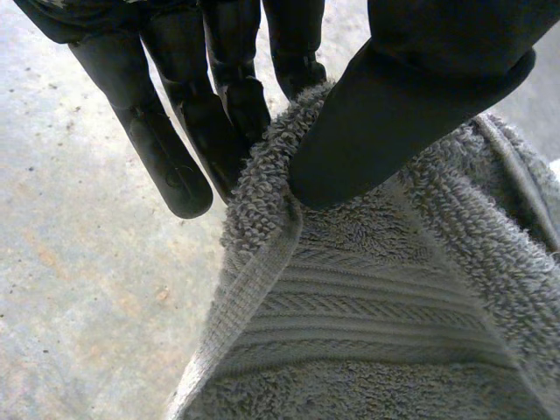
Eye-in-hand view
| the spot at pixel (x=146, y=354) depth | 61.0 centimetres |
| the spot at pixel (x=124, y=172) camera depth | 66.7 centimetres |
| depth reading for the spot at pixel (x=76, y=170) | 64.9 centimetres |
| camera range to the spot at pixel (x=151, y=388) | 60.1 centimetres |
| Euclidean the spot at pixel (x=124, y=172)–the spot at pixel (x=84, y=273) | 20.1 centimetres |
